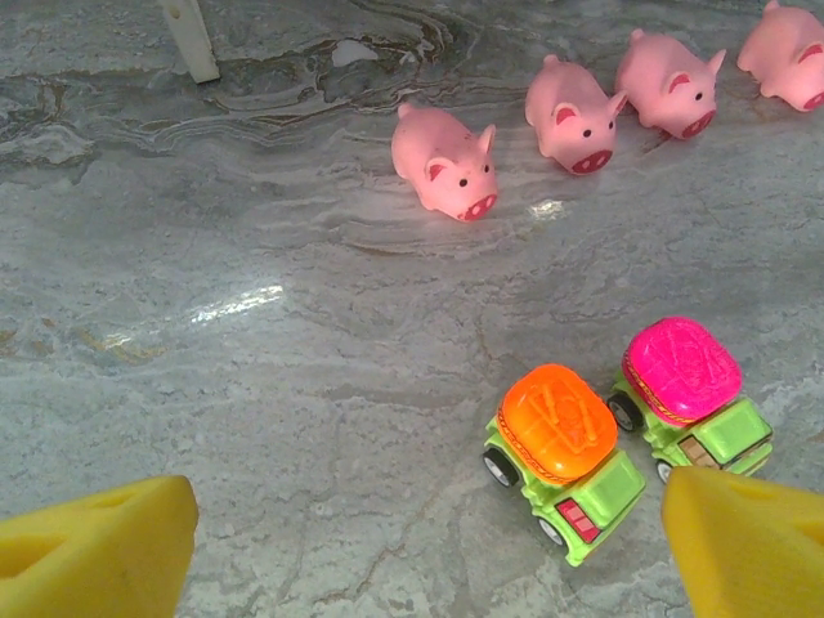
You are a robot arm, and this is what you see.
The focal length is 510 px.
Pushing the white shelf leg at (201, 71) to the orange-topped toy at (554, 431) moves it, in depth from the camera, closer
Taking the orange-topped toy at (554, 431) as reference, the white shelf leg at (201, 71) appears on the left side in the photo.
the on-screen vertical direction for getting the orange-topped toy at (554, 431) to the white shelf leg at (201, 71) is up
